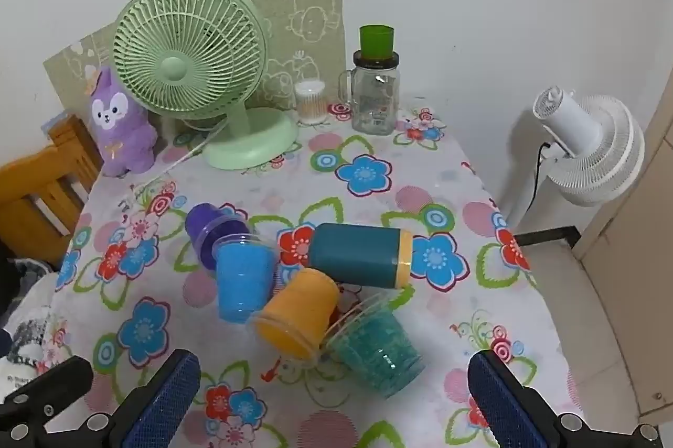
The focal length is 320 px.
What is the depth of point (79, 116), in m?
0.478
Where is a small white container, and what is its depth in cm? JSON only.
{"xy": [310, 104], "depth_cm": 52.1}
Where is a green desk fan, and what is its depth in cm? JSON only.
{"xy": [188, 50], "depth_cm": 28.5}
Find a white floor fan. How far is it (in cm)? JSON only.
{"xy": [593, 159], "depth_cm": 50.2}
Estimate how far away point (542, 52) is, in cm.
51.5
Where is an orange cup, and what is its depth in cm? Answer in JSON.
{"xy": [293, 322], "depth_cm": 27.5}
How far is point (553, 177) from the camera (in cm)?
61.0
